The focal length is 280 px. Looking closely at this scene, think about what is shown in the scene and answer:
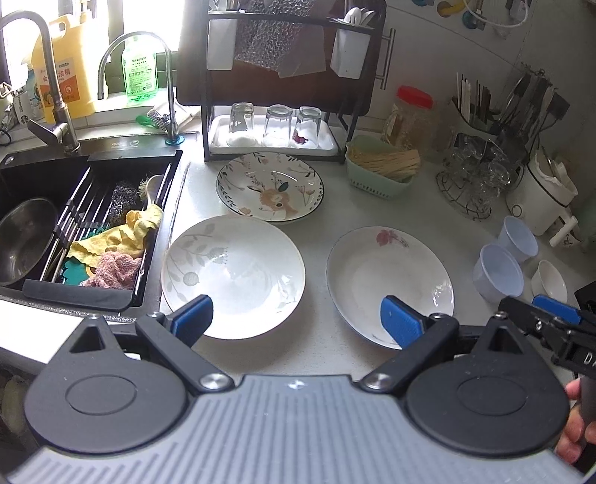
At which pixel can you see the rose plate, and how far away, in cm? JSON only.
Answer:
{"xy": [389, 285], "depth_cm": 40.5}

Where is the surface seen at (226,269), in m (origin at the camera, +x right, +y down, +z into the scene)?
(-0.099, 0.049, 0.382)

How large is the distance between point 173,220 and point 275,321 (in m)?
0.244

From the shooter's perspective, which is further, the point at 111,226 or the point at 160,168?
the point at 160,168

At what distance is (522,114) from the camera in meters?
0.589

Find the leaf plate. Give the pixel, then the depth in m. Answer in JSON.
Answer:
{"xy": [233, 277], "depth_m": 0.377}

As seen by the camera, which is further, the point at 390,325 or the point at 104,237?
the point at 104,237

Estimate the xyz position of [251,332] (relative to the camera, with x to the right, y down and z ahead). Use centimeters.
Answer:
(-5.2, 11.3, 30.7)

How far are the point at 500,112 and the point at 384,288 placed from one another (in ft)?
2.275

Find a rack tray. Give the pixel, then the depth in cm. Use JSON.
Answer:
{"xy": [253, 147], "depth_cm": 54.5}

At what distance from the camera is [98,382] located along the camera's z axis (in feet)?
0.158

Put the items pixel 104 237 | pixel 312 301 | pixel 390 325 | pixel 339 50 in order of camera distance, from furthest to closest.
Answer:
1. pixel 104 237
2. pixel 339 50
3. pixel 312 301
4. pixel 390 325

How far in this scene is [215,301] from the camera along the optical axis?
0.350 metres

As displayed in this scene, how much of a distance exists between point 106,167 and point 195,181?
25.4cm

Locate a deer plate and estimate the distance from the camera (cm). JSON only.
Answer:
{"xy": [270, 188], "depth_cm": 49.9}

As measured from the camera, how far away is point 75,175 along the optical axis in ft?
1.702

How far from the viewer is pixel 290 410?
5.0 centimetres

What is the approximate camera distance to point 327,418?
48mm

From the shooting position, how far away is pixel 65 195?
54.6 centimetres

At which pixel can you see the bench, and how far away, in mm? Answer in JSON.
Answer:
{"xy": [320, 209], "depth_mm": 492}

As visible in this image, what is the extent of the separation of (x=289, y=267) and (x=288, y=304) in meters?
0.056

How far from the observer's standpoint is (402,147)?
572 millimetres
